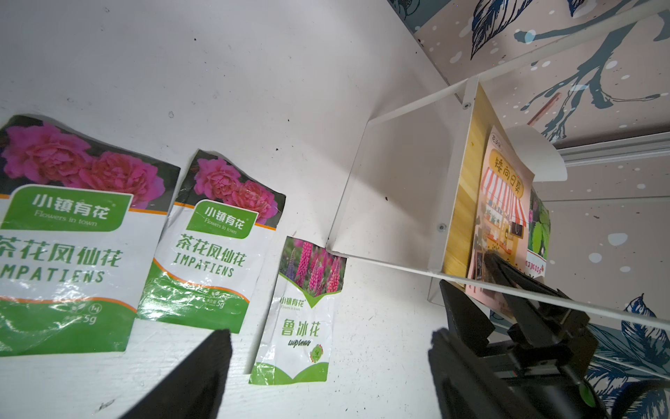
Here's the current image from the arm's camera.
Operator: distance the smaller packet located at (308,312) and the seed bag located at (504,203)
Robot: Looks like 26.3 cm.
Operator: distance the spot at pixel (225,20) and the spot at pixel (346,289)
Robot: Looks like 34.0 cm.
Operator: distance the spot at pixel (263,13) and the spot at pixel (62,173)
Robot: Looks like 24.5 cm.
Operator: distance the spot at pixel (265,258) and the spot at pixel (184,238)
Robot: Looks like 8.4 cm.
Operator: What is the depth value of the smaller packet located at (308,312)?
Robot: Its depth is about 29.4 cm.
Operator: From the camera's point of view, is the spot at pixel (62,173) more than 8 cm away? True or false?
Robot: true
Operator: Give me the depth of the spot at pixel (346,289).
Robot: The camera is 34.1 cm from the spot at pixel (346,289).
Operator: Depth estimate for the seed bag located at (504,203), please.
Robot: Around 27.2 cm.
